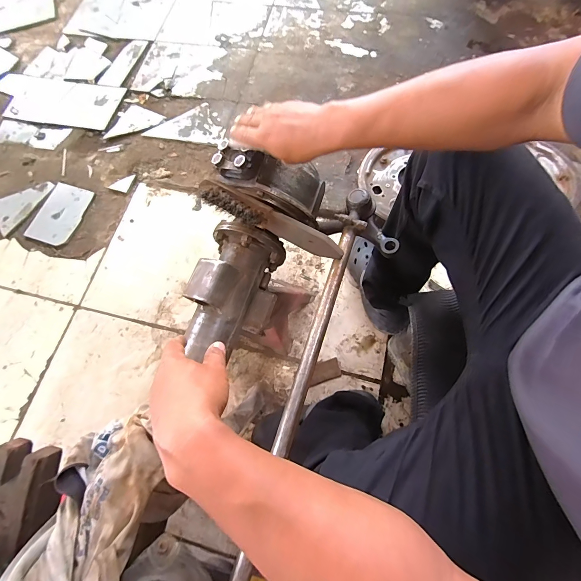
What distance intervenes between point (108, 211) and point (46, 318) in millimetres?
328

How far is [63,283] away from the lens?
0.827 metres

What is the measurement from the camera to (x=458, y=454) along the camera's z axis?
0.306 meters

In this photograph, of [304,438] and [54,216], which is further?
[54,216]

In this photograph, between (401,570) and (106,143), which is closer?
(401,570)

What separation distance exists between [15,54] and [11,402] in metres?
1.165

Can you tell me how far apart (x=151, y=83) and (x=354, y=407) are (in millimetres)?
1174

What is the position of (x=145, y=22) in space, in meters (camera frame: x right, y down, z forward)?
(-0.530, -0.986, 1.092)

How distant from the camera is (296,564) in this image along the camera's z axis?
0.200 m

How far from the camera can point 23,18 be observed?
43.81 inches

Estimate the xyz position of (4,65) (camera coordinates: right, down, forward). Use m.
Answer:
(-0.976, -0.772, 1.039)

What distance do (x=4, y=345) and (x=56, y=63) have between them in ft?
3.144

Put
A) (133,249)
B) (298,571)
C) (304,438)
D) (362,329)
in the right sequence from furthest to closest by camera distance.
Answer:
(133,249), (362,329), (304,438), (298,571)

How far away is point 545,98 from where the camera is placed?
241 mm

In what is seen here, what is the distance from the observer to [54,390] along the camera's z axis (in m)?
0.743

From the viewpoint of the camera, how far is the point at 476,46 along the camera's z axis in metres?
0.933

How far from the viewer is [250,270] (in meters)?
0.481

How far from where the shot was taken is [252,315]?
1.617 ft

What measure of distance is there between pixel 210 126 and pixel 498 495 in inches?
42.18

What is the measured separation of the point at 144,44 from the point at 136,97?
24.4 cm

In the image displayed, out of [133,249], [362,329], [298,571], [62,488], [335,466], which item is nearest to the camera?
[298,571]

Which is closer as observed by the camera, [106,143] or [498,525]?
[498,525]

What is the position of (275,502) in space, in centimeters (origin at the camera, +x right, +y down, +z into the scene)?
(-1.0, 14.6, 21.9)
